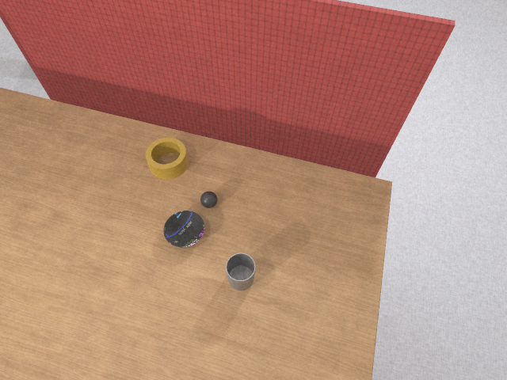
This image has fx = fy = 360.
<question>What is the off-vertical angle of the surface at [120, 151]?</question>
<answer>approx. 90 deg</answer>
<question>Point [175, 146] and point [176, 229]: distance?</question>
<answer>approx. 24 cm</answer>
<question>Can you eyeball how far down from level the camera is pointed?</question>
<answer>approx. 57 deg</answer>
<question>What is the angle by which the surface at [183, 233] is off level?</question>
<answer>approx. 0 deg</answer>
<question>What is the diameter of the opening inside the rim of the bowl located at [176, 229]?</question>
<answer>approx. 9 cm</answer>
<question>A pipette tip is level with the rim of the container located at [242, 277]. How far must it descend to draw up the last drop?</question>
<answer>approx. 7 cm</answer>
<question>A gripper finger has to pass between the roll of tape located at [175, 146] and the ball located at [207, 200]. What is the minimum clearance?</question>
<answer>approx. 10 cm</answer>
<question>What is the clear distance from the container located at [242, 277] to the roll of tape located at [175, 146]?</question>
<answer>approx. 30 cm</answer>
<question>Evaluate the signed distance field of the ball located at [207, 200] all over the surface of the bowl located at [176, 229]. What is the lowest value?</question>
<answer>approx. 3 cm</answer>
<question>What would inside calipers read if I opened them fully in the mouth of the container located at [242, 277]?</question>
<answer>approx. 6 cm</answer>
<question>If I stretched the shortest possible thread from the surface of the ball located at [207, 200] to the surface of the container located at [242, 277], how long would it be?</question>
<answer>approx. 16 cm</answer>
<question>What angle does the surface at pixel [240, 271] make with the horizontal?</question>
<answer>approx. 0 deg</answer>
